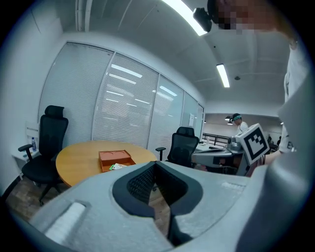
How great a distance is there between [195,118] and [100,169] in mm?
3290

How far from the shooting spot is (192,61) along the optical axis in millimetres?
2059

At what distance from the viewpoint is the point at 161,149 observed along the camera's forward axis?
3.917 ft

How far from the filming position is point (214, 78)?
2.307 m

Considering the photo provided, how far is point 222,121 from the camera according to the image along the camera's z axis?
3672mm

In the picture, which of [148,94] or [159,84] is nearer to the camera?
[148,94]

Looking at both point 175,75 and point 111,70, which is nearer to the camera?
point 111,70

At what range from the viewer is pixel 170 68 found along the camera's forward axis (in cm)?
186.2

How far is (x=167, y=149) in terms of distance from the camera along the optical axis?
2.020 metres

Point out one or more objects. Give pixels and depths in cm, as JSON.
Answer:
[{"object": "container", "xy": [115, 159], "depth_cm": 50.0}]

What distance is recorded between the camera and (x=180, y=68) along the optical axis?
2100 millimetres

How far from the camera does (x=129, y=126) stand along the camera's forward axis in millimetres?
1356

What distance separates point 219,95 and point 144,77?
12.691ft

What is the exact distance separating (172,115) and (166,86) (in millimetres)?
794

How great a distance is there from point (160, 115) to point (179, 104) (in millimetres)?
848

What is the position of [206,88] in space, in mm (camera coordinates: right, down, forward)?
(2710, -2003, 3375)

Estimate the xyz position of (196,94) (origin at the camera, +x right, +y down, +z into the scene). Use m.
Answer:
(1.758, -1.343, 2.880)

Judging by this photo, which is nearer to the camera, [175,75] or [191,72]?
[175,75]
